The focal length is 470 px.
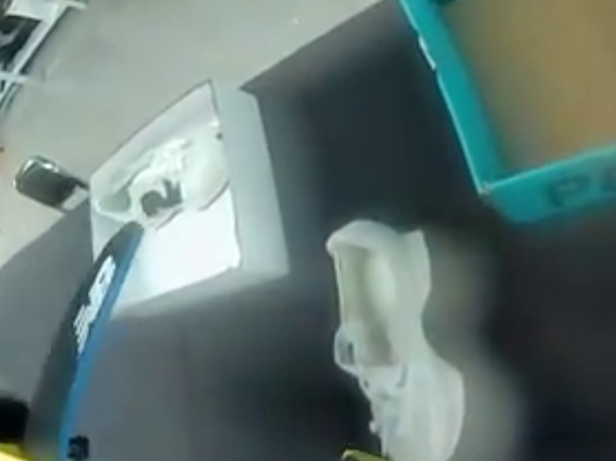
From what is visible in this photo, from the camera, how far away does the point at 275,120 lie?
703 mm

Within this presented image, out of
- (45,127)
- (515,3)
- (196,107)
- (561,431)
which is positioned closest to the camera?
(561,431)

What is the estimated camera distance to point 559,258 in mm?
446

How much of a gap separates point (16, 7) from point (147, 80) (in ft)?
4.920

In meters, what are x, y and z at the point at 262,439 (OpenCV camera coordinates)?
(-0.058, 0.313, 0.654)

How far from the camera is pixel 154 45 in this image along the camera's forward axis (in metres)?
2.403

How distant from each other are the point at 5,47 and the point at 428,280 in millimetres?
4568

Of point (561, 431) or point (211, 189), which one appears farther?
point (211, 189)

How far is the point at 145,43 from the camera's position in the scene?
96.38 inches

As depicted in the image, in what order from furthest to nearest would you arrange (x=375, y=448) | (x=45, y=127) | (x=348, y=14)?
(x=45, y=127) > (x=348, y=14) > (x=375, y=448)

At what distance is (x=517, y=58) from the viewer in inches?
18.83

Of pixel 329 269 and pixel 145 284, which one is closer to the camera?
pixel 329 269

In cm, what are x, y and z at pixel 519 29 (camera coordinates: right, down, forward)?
(26.2, -23.4, 47.5)

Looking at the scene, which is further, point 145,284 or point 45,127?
point 45,127

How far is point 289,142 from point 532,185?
40.3 centimetres

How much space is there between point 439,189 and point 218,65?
175.7cm

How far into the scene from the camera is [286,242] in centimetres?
67.0

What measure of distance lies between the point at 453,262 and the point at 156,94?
2185 mm

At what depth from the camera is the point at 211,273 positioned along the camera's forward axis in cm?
61.2

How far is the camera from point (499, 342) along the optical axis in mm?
475

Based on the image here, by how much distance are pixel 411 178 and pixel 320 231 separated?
0.487 ft

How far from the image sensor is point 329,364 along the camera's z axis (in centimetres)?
60.4

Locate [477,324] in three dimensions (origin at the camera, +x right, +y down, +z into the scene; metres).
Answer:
(0.194, 0.096, 0.493)
